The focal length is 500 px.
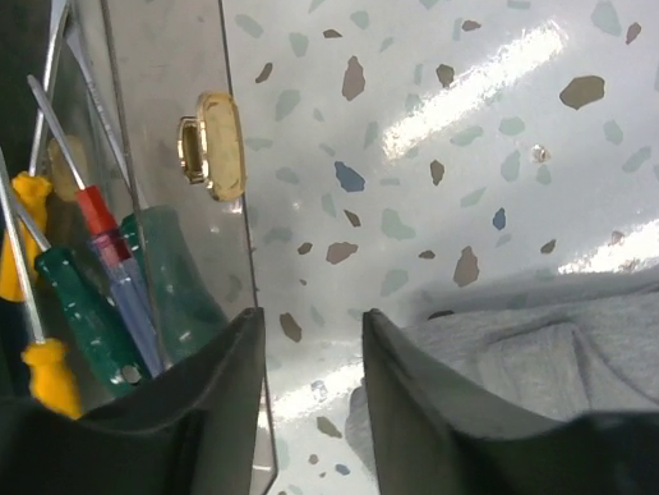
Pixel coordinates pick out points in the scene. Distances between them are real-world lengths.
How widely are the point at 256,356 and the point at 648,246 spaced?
8.33 inches

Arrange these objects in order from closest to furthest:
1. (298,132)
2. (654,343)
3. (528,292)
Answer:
(654,343), (528,292), (298,132)

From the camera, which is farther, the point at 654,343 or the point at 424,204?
the point at 424,204

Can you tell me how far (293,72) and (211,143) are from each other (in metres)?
0.131

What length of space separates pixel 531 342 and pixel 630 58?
13.7cm

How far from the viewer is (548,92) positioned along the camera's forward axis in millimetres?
246

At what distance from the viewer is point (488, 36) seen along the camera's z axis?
25.0 cm

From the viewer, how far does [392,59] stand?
26.7cm

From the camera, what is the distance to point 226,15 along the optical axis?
292 millimetres

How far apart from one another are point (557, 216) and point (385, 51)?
123mm

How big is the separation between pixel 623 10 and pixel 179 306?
0.239 m

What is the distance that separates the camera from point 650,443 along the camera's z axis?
0.032 m

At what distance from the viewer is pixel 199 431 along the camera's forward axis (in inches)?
2.78

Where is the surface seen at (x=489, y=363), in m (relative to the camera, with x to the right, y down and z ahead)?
(0.078, 0.057, 0.246)

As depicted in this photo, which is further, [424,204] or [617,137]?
[424,204]

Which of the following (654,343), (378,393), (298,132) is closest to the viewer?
(378,393)

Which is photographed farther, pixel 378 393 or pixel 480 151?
pixel 480 151

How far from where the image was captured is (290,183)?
0.301 m

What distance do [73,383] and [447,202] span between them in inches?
8.49

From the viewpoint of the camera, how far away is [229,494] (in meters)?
0.092

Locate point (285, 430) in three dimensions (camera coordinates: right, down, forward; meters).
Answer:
(-0.030, 0.125, 0.340)

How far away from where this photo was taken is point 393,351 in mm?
106

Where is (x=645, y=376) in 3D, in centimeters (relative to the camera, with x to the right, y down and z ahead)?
(14.3, 5.8, 22.8)
